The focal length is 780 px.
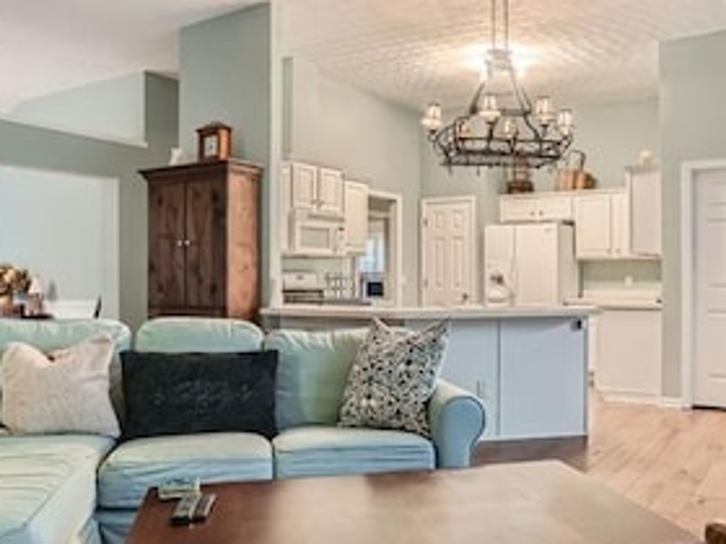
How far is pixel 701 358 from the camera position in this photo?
6289mm

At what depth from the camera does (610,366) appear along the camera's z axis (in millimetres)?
7033

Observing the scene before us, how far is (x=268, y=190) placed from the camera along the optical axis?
5.63m

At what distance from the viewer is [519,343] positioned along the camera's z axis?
199 inches

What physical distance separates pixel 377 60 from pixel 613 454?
3859 millimetres

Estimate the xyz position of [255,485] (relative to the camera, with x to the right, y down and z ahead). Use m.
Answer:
(-0.32, 0.65, 2.40)

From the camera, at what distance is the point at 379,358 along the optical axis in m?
3.24

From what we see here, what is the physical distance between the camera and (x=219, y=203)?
214 inches

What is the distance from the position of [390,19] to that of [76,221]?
398 cm

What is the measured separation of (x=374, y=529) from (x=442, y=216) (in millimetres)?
6773

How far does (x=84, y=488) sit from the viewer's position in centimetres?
248

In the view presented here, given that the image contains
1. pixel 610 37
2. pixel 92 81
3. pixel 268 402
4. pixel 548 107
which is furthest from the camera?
pixel 92 81

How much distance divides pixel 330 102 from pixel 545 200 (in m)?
2.45

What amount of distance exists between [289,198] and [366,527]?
4.33 metres

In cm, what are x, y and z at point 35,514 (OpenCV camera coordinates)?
(-81, 61, 201)

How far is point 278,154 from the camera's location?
5.73m

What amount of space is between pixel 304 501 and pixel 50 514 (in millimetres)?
655

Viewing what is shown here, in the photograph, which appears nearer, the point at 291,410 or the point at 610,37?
the point at 291,410

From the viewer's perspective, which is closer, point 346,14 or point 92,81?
point 346,14

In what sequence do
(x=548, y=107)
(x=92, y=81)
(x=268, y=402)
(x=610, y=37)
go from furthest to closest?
(x=92, y=81) > (x=610, y=37) > (x=548, y=107) > (x=268, y=402)

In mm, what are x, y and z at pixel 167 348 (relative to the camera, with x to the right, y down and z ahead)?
(-811, 324, 3354)

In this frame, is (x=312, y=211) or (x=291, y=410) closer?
(x=291, y=410)

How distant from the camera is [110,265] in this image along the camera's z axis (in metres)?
7.30
